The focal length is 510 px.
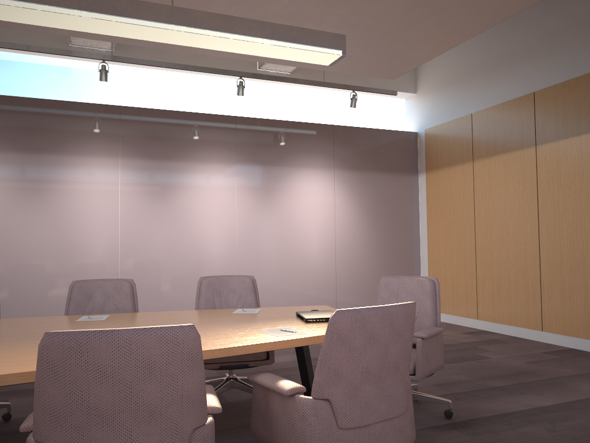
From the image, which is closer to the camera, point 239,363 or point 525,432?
point 525,432

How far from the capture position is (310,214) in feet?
25.0

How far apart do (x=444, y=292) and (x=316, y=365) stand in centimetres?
344

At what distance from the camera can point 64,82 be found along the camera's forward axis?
22.0ft

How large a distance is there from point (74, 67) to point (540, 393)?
653cm

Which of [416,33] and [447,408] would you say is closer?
[447,408]

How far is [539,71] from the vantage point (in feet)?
20.4

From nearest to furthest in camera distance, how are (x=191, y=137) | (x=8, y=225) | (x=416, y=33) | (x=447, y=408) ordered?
(x=447, y=408) → (x=416, y=33) → (x=8, y=225) → (x=191, y=137)

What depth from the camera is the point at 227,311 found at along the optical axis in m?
3.49

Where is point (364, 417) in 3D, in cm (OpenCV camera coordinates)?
(28, 78, 203)

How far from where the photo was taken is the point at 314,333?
8.54 feet

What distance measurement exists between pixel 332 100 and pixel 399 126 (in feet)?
4.34

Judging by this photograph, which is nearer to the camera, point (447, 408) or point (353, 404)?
point (353, 404)

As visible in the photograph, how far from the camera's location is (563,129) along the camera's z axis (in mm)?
5888

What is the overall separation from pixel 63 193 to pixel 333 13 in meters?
4.07

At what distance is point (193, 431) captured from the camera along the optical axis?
1700mm

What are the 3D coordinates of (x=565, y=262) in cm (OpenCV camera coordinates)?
(310, 47, 585)

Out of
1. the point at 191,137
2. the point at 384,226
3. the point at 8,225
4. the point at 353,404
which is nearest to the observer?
the point at 353,404

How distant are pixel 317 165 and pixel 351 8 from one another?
12.1 feet

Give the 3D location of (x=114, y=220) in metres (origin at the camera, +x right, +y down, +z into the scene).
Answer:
(-2.31, -0.01, 6.55)

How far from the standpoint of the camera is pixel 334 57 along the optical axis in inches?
129

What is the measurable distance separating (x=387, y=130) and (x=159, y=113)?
3.57 meters

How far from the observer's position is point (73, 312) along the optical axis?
12.5 ft
